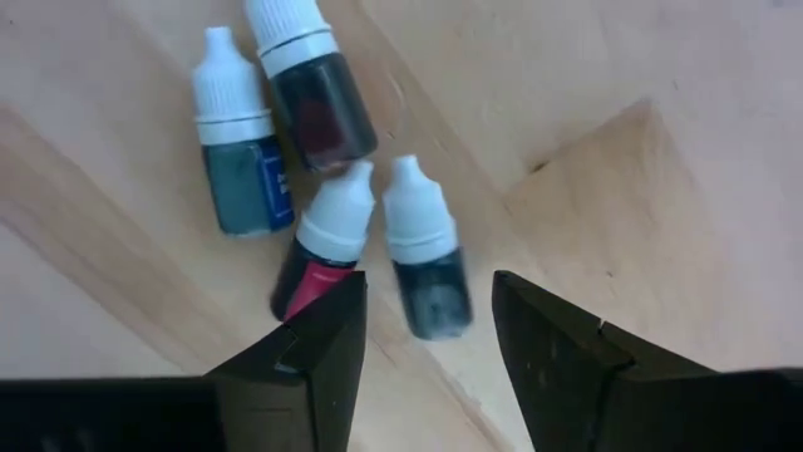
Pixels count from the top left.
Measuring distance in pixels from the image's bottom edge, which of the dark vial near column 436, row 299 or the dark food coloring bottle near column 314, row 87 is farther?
the dark food coloring bottle

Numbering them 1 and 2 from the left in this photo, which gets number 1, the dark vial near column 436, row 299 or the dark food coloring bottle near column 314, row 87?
the dark food coloring bottle

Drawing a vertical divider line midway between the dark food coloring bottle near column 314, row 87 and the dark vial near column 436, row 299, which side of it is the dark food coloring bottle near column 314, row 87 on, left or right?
left

